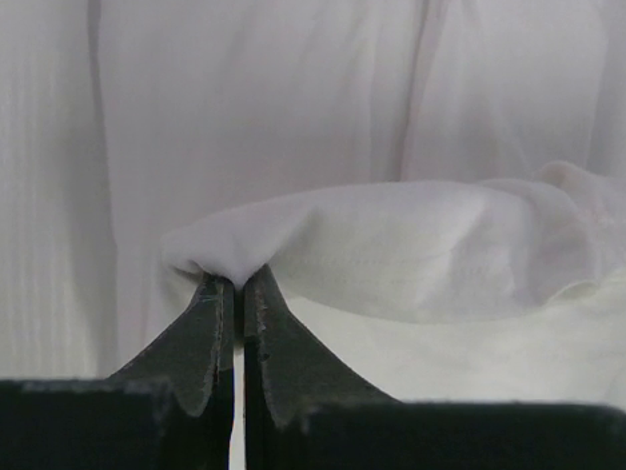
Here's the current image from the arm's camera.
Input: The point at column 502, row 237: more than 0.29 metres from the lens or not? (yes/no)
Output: No.
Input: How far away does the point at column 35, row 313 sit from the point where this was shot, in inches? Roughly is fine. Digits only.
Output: 8
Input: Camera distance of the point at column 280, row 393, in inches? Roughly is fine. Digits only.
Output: 3
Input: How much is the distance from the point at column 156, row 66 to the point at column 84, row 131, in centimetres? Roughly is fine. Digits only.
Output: 3
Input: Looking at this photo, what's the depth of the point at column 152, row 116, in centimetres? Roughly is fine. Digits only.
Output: 20
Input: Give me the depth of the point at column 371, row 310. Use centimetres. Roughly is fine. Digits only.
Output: 17
